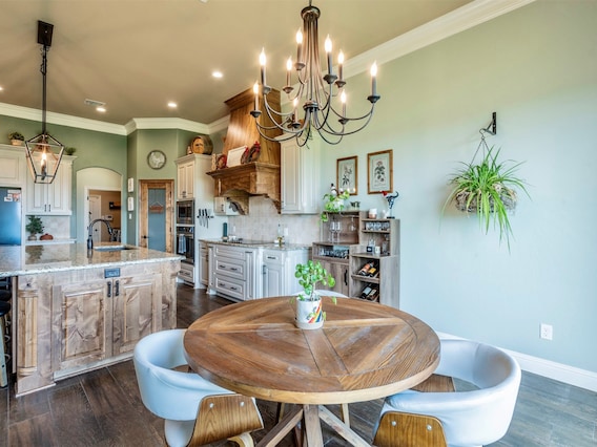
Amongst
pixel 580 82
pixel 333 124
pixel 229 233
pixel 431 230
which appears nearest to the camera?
pixel 580 82

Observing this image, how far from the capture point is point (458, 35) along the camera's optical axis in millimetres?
3073

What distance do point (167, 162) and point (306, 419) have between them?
5.93 meters

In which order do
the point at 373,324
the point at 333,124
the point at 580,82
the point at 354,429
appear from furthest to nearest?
the point at 333,124 → the point at 580,82 → the point at 354,429 → the point at 373,324

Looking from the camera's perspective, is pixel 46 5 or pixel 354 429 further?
pixel 46 5

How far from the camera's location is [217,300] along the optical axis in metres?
4.95

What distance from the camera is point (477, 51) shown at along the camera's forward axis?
2.96 metres

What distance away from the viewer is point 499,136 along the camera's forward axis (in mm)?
2834

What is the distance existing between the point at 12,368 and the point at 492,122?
4623mm

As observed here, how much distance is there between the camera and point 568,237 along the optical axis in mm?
2508

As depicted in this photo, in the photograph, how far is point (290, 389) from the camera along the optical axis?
40.0 inches

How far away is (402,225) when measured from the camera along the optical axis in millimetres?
3467

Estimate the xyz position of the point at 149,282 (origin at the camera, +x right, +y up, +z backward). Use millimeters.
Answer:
(-1392, -556, -2936)

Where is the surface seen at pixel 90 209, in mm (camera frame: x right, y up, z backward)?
(-5823, 396, -8779)

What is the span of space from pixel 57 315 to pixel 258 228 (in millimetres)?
3419

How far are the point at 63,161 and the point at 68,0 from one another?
3595 mm

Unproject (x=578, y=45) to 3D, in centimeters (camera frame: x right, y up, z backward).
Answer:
(215, 137, -246)

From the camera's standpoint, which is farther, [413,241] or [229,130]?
[229,130]

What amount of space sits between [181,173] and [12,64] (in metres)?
2.82

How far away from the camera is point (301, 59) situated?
1.80 m

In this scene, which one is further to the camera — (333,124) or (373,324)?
(333,124)

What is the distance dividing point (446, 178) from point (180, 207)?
485 centimetres

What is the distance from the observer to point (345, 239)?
4.04 metres
